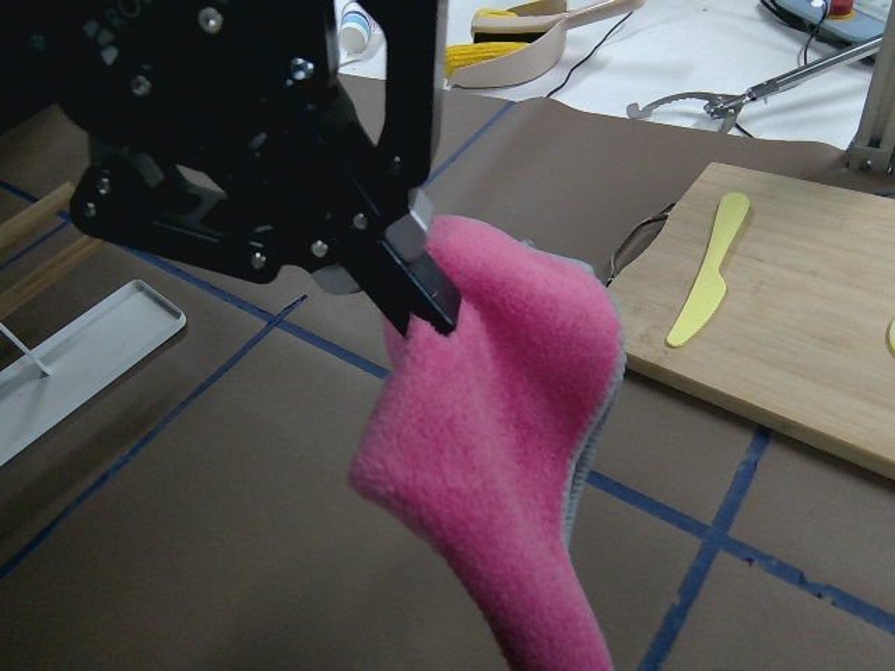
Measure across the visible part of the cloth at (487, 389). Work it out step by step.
Actual size ≈ 12.6 cm
Endpoints: (478, 605), (494, 228)
Apparent size = √((494 - 478)² + (605 - 228)²) = 377 px
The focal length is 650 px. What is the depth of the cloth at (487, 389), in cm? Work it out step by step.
Distance = focal length × actual size / apparent size = 650 × 12.6 / 377 = 21.7 cm
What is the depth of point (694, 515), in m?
0.384
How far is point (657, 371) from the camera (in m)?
0.449
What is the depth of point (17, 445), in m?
0.549
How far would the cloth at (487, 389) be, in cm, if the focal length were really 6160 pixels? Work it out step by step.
Distance = focal length × actual size / apparent size = 6160 × 12.6 / 377 = 205.9 cm
